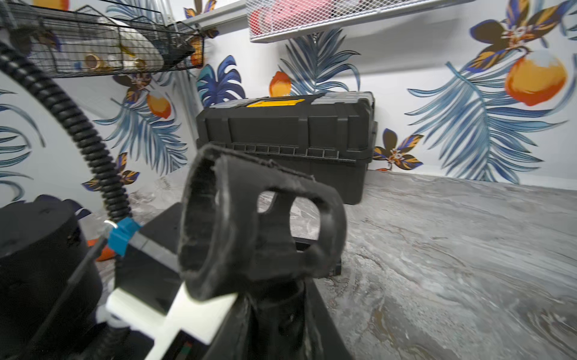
Looking at the image, does the toolbox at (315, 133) sit to the right of the end effector?
Options: Yes | No
Yes
Tell me whether the jaws would still fall short of the toolbox once pushed 10 cm along their axis.
Options: Yes | No
Yes
